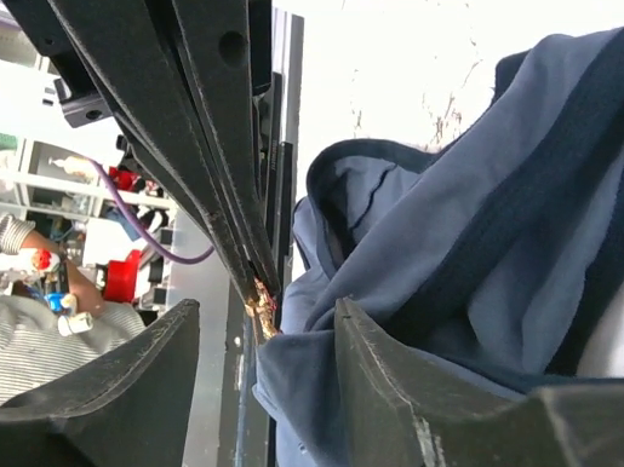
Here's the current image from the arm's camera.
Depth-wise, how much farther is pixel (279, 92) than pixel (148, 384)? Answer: About 41.2 cm further away.
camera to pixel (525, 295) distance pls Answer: Around 16.2 cm.
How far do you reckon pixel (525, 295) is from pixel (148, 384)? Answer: I'd say 12.6 cm.
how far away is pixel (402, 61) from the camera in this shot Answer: Depth: 31.2 cm.
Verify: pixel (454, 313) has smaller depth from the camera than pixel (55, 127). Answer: yes
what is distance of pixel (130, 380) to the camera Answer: About 8.2 cm from the camera.
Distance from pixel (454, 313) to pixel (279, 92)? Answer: 39.2 cm
